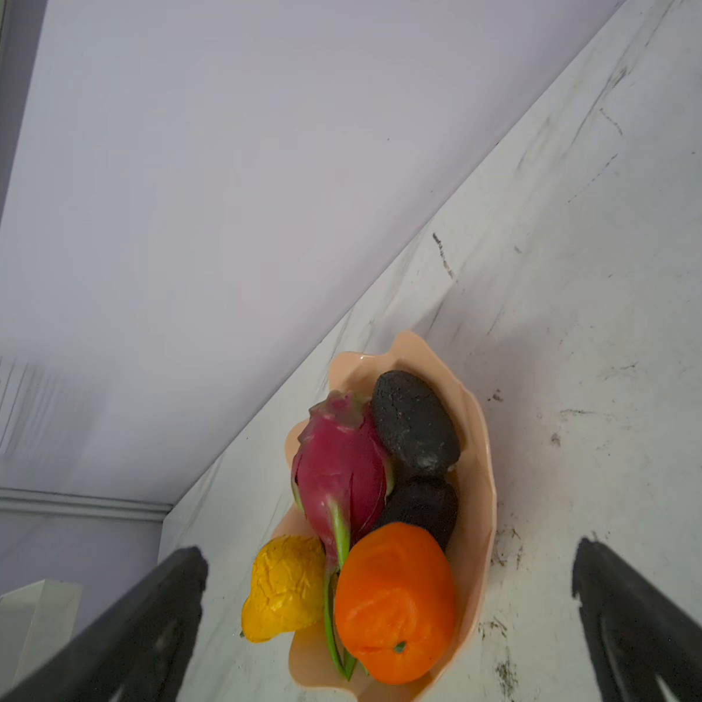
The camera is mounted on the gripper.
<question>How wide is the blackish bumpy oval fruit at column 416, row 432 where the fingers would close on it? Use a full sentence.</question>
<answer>Edge to edge, the blackish bumpy oval fruit at column 416, row 432 spans 53 mm.</answer>
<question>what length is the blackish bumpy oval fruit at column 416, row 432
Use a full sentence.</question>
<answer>From one end to the other, the blackish bumpy oval fruit at column 416, row 432 is roughly 85 mm.</answer>
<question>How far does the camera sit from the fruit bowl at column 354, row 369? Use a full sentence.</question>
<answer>From the lens, the fruit bowl at column 354, row 369 is about 377 mm away.</answer>
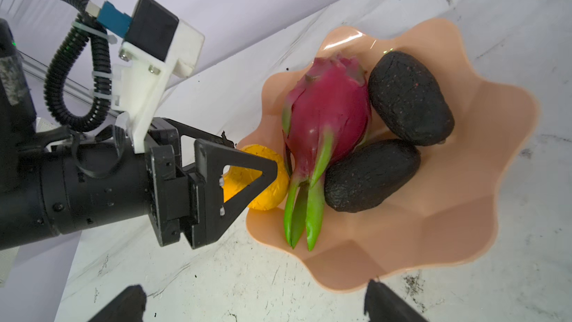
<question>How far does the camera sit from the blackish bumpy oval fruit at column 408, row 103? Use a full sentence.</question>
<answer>From the lens, the blackish bumpy oval fruit at column 408, row 103 is about 203 mm away.</answer>
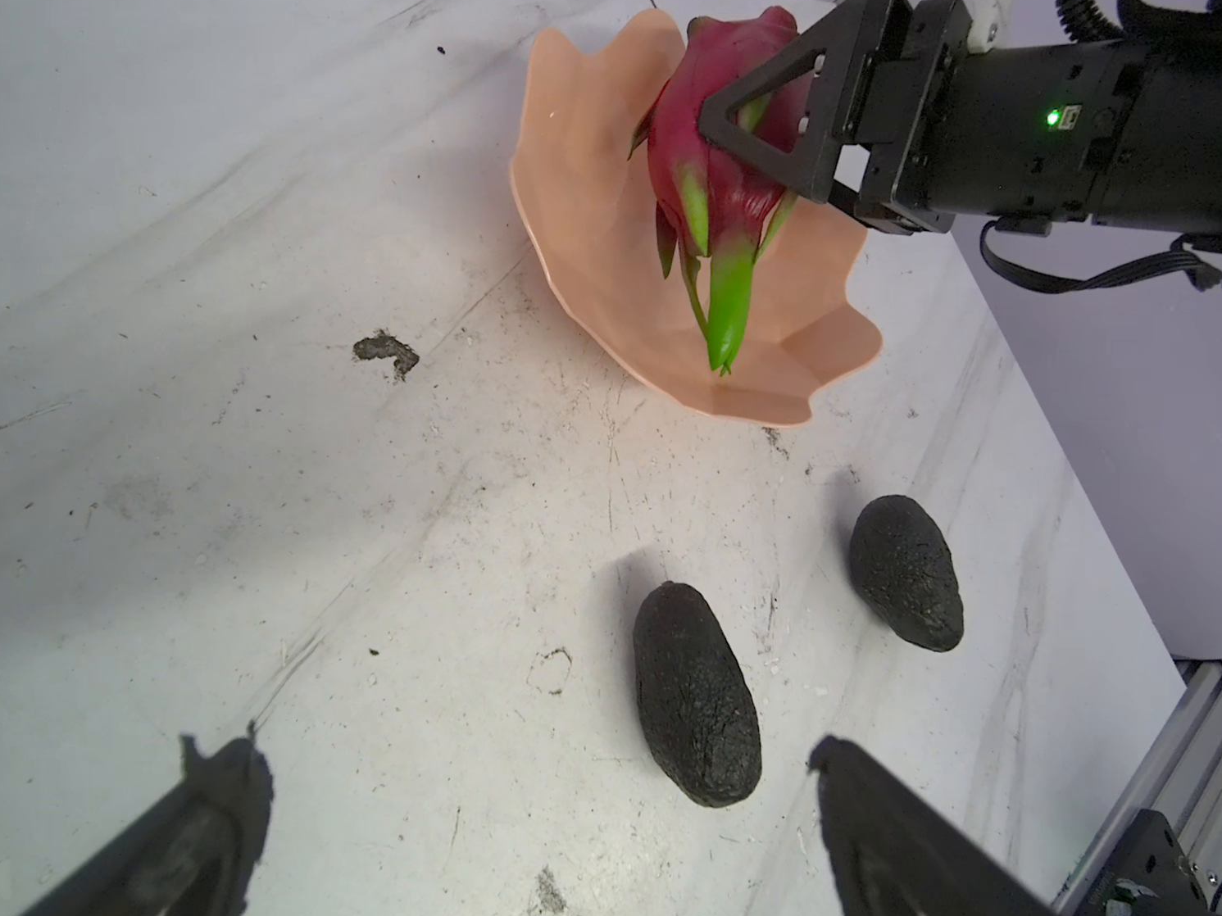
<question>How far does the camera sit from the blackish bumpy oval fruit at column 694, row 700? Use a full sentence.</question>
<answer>From the lens, the blackish bumpy oval fruit at column 694, row 700 is about 245 mm away.</answer>
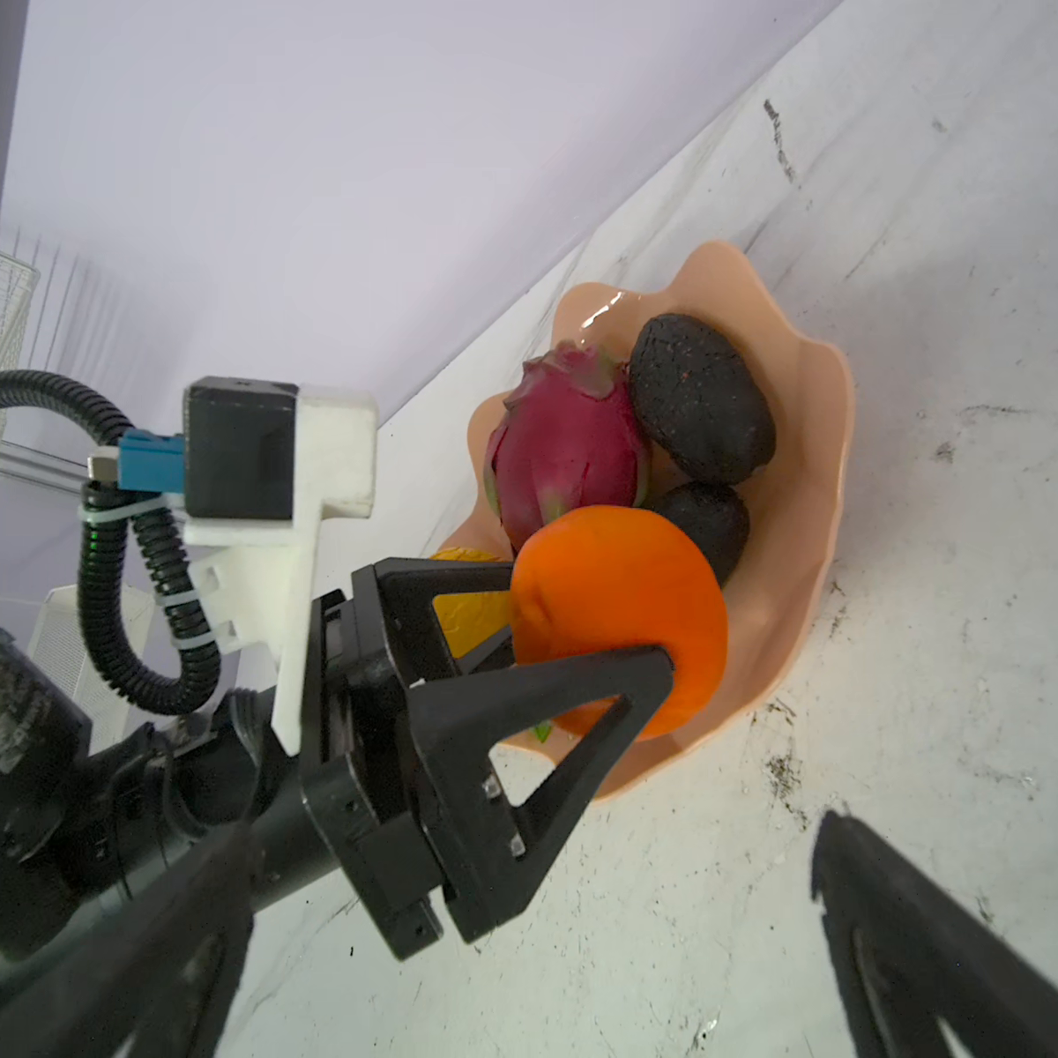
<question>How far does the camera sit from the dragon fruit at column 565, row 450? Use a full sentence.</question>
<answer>From the lens, the dragon fruit at column 565, row 450 is about 291 mm away.</answer>
